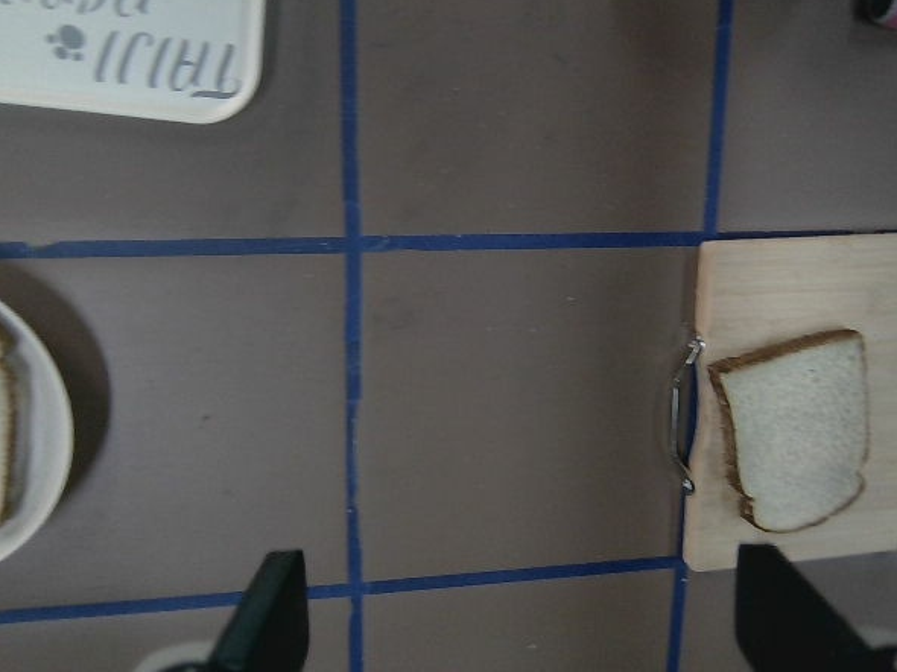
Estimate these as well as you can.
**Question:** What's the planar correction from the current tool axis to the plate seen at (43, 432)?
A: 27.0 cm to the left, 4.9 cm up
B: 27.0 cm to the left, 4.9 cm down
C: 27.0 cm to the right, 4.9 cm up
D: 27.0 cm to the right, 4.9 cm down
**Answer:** B

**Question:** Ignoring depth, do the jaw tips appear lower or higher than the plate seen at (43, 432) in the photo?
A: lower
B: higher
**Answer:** A

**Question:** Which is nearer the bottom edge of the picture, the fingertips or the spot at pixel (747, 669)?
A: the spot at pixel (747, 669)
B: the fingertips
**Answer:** A

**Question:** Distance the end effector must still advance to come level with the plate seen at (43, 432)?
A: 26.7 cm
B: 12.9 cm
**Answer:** A

